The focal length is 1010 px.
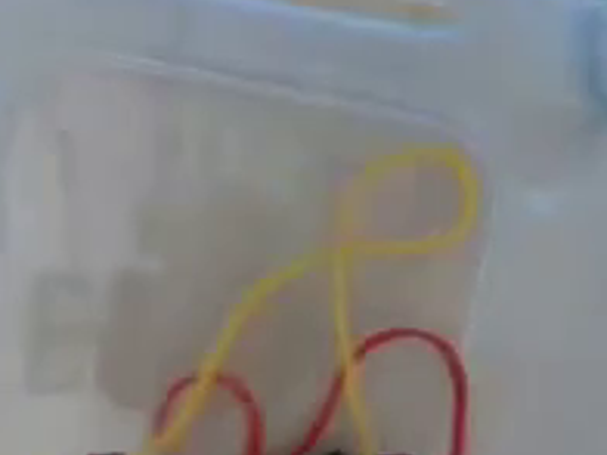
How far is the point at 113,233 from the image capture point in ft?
0.74

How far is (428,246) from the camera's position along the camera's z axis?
0.23 m

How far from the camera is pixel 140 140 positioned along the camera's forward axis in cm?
22.7

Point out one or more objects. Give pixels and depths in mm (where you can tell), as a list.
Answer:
- red band [462, 407]
- bin [246, 348]: 230 mm
- yellow band [320, 348]

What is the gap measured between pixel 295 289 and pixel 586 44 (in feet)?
0.27

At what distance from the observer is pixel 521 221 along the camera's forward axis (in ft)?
0.78

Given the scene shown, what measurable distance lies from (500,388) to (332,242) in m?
0.05

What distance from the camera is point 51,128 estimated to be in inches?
8.83

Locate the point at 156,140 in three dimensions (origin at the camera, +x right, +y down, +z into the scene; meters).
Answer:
(-0.034, -0.019, 0.227)

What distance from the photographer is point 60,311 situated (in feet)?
0.74

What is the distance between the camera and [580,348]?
24.1 cm

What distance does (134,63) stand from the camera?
0.23 metres

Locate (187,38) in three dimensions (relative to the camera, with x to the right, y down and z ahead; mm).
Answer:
(-27, -42, 228)

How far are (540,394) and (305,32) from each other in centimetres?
9.8

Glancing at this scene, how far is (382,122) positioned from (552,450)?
0.279 feet
